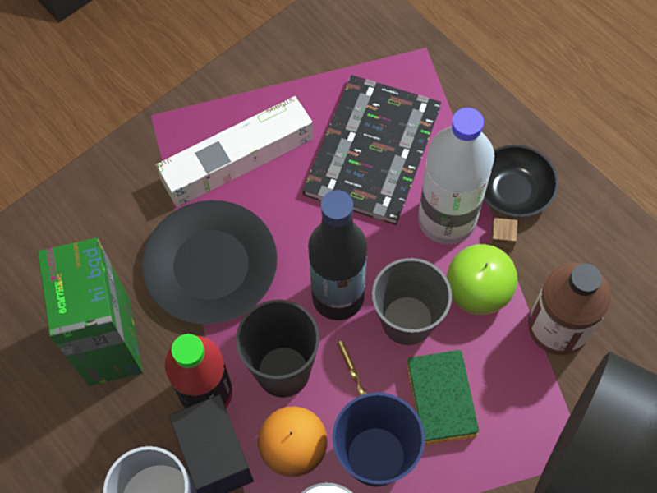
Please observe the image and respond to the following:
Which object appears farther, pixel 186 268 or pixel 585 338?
pixel 186 268

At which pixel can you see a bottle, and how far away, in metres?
[455,179], 1.044 metres

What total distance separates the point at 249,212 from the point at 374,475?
335 mm

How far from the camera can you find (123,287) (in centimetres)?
112.8

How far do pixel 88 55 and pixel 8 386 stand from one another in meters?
1.397

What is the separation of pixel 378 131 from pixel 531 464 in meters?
0.431

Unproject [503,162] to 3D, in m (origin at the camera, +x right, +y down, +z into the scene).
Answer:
(0.209, -0.101, 1.216)

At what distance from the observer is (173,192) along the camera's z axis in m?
1.174

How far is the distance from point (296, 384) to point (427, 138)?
1.163 feet

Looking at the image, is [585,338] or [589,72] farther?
[589,72]

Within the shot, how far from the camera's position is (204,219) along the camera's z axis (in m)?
1.190

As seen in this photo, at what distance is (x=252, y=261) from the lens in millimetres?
1171

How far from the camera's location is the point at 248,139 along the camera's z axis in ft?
3.931

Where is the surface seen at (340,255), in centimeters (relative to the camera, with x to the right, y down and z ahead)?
(1.2, 0.9, 100.3)

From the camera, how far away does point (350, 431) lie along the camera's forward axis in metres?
1.064

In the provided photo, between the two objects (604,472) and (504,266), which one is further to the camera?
(504,266)

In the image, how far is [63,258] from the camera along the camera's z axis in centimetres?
100.0

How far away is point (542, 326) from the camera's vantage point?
1.088 m
